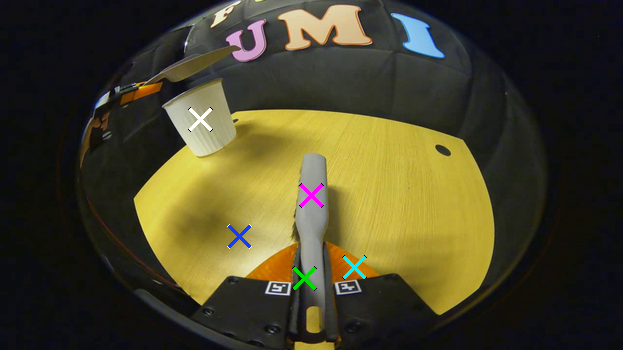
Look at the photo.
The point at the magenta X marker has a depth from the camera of 145 millimeters.
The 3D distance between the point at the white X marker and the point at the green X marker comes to 399 millimeters.
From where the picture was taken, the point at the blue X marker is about 190 millimeters away.
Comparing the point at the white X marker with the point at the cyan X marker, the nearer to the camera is the point at the cyan X marker.
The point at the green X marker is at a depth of 89 millimeters.
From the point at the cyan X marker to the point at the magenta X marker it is 82 millimeters.
